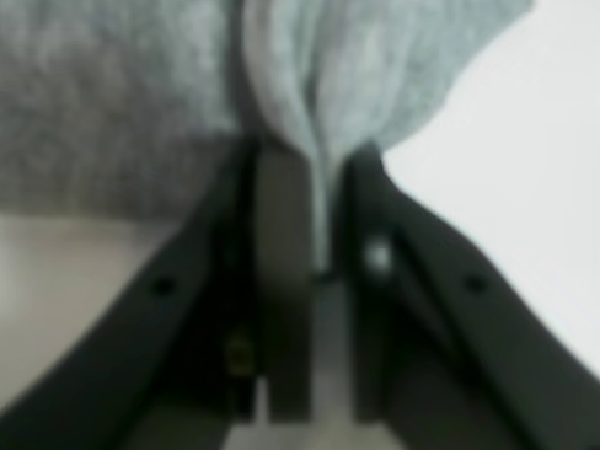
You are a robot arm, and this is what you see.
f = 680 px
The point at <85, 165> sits 11.5 cm from the camera.
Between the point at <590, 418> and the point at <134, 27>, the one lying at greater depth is the point at <134, 27>.
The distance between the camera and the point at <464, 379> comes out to 7.2 cm.
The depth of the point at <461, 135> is 13.2 cm.
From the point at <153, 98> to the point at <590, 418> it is 8.0 cm.
